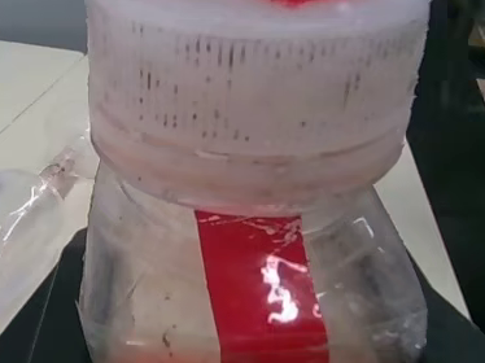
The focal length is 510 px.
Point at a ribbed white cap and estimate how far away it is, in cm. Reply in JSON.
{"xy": [234, 99], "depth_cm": 5.4}
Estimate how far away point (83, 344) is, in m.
0.062
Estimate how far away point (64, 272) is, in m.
0.071
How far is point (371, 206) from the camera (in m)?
0.066
